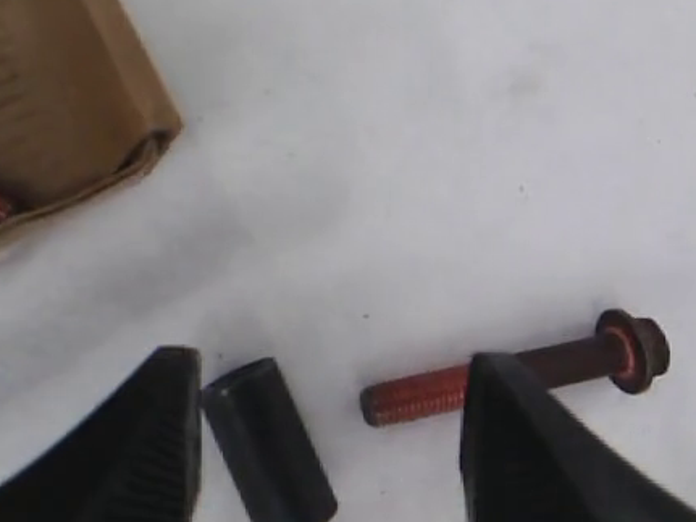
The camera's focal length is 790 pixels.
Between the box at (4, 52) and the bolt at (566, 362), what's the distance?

about 14.3 centimetres

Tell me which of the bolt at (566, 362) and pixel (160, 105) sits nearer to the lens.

pixel (160, 105)

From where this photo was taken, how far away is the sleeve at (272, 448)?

about 16.2 centimetres

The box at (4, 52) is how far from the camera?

about 16.5 centimetres

